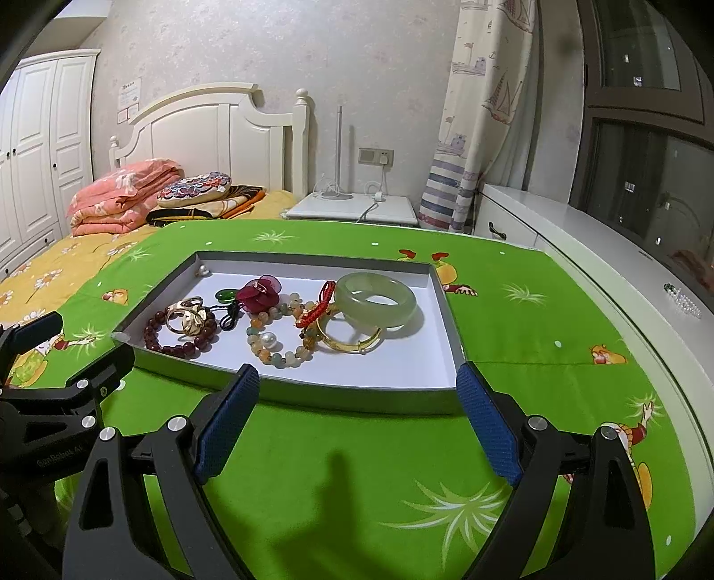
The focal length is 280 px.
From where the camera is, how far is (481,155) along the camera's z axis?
747mm

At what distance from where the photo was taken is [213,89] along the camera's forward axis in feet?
3.376

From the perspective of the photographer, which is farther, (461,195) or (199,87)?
(199,87)

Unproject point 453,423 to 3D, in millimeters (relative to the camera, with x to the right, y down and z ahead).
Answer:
(67, 91, 172)

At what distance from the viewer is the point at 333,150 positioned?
1277 mm

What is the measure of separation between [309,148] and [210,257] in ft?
3.950

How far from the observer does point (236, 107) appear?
1.116 metres

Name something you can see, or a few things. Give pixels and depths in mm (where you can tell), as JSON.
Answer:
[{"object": "pale green jade bangle", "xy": [375, 301]}, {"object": "shallow grey tray", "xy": [357, 393], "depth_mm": 162}, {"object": "dark cord", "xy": [231, 315]}, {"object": "pastel bead bracelet", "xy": [277, 358]}, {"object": "lone small pearl", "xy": [204, 269], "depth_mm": 312}, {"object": "gold bangle", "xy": [353, 348]}]

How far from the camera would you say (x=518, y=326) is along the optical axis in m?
0.264

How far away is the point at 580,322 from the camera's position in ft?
0.890

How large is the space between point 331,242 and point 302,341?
221 mm

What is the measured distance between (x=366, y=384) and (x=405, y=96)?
139.8cm

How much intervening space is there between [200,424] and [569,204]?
121.9cm

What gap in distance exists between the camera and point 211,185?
1013 millimetres

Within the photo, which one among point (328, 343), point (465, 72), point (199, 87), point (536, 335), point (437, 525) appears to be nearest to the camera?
point (437, 525)

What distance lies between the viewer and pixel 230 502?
0.115 metres

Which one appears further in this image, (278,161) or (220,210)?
(278,161)

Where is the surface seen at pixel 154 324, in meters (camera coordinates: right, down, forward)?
(-0.207, 0.030, 0.223)
